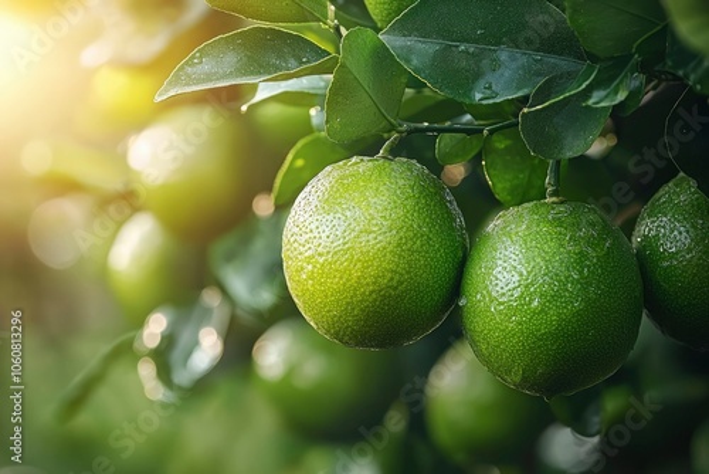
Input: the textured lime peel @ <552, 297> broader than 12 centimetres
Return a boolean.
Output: False
